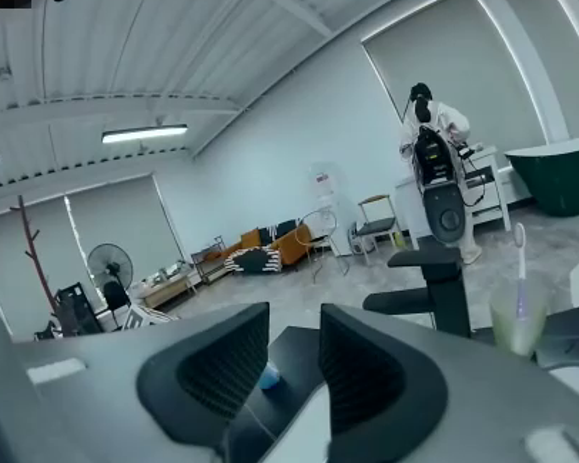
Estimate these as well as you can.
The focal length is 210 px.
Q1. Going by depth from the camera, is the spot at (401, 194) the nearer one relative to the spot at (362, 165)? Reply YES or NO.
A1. YES

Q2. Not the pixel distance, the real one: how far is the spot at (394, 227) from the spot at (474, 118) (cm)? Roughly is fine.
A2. 158 centimetres

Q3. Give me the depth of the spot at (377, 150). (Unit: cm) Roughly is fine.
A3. 247 centimetres

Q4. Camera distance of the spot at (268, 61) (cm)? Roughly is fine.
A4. 244 centimetres

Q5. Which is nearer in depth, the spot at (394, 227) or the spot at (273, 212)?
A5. the spot at (394, 227)

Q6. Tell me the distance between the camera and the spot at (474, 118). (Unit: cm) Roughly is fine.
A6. 175 centimetres

